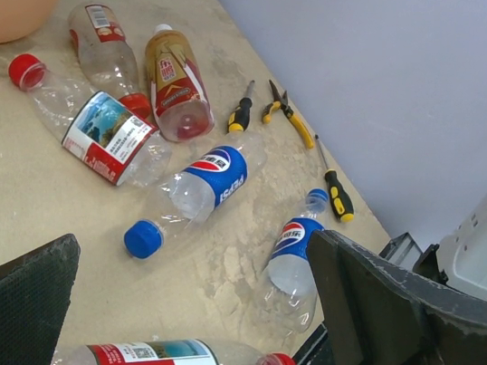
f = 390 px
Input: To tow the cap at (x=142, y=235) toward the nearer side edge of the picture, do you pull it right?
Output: no
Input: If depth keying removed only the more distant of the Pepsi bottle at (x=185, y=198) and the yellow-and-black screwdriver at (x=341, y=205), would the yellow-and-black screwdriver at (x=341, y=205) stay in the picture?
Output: no
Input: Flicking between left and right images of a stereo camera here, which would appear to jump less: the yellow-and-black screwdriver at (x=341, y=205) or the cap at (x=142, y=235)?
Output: the yellow-and-black screwdriver
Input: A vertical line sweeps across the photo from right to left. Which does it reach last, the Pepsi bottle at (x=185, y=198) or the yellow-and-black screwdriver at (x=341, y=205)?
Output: the Pepsi bottle
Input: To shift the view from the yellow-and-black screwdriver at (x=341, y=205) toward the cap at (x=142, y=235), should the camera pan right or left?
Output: left
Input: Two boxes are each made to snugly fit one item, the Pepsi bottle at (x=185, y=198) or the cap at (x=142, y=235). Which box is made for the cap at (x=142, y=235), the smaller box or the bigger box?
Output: the smaller box
